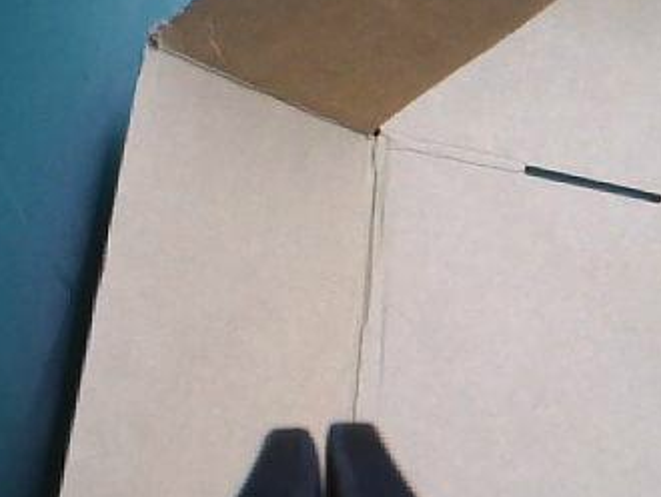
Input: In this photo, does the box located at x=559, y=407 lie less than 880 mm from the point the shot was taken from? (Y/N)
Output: Y
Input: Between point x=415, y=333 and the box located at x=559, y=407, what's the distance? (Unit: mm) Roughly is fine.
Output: That's roughly 62 mm.
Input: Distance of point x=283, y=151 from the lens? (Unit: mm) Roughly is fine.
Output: Depth: 341 mm.
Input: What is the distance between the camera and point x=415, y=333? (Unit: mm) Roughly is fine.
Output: Roughly 355 mm from the viewpoint.
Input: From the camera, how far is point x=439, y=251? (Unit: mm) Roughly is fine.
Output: The depth is 364 mm.
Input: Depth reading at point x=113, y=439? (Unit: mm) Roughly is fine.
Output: Somewhere near 285 mm.
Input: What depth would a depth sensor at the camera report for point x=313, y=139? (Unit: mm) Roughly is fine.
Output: 350 mm.
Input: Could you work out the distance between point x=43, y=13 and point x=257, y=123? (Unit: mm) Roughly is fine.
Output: Close to 81 mm.
